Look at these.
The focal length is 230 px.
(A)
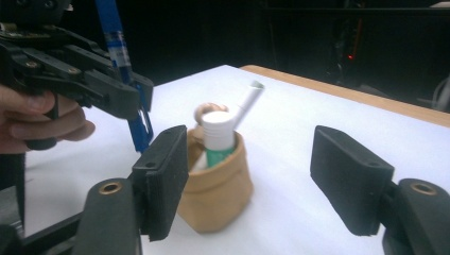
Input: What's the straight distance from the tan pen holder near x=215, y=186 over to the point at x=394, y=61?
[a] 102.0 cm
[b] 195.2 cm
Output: [b]
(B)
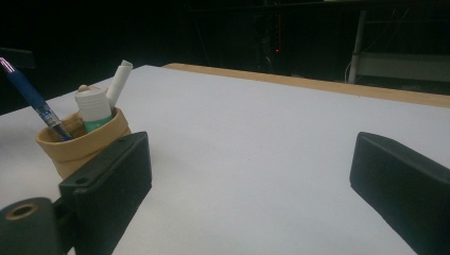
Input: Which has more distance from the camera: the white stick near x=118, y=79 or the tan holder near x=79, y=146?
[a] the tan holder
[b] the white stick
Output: [b]
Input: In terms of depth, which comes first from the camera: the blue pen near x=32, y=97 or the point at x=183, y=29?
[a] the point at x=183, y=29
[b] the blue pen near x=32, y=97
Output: [b]
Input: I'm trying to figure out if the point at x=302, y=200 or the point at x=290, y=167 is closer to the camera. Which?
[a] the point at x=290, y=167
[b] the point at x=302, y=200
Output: [b]
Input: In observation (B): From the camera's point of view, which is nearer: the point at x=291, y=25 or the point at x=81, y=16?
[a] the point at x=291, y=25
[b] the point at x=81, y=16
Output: [b]
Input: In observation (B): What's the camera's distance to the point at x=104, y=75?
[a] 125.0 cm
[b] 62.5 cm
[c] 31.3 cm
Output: [a]
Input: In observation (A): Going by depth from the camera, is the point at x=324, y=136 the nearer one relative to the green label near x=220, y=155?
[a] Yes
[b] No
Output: [a]
